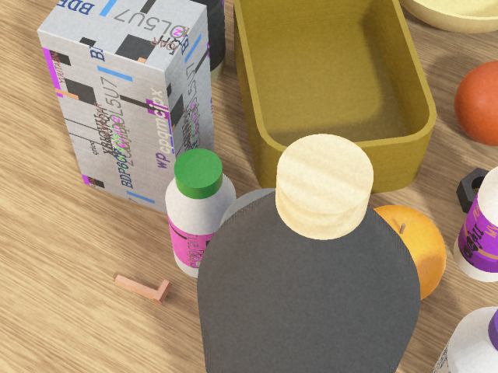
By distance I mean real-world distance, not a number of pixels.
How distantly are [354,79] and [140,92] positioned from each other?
9.66 inches

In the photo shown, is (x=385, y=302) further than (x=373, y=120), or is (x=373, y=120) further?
(x=373, y=120)

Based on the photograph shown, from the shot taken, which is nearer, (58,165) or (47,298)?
(47,298)

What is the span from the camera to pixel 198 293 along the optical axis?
30.8 centimetres

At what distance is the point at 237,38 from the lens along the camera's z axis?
633 mm

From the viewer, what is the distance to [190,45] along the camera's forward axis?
18.95 inches

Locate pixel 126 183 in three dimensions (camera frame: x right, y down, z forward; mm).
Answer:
(-91, -3, 585)

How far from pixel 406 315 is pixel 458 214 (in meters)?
0.323

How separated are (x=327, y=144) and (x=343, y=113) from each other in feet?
1.325

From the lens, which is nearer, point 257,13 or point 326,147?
point 326,147

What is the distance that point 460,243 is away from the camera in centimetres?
56.3

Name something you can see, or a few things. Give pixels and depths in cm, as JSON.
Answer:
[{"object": "bin", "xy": [333, 82], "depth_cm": 66.7}, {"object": "box", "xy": [131, 89], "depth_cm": 48.3}]

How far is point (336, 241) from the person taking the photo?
9.94 inches

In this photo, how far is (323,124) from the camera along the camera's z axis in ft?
2.109

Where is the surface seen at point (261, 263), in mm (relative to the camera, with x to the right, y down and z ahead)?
(4, 27, 271)

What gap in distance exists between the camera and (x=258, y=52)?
686 mm

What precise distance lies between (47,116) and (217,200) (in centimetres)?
21.9

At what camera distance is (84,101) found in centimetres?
51.6
